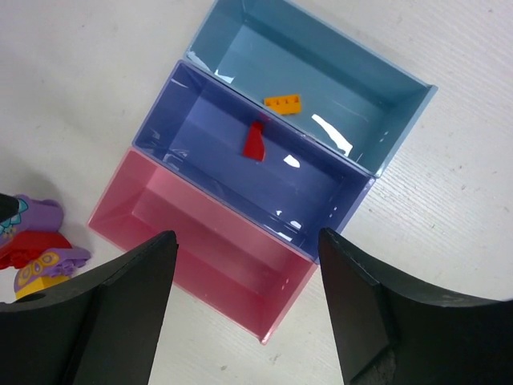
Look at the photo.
(1) Along the gripper's pointing direction, would the pink tray @ (234, 266) lie beyond a 5.9 in advance? Answer yes or no.
Solution: No.
(2) How far must the arm move sideways so the gripper is aligned with the pink tray @ (234, 266) (inches)?
Solution: Left: 0.7 in.
(3) find the forward offset of the light blue tray @ (268, 48) from the fingertips along the tool axis
I need it in inches.
Solution: 8.2 in.
(4) Is the light blue tray @ (268, 48) leftward or rightward of the gripper?
Solution: Right.
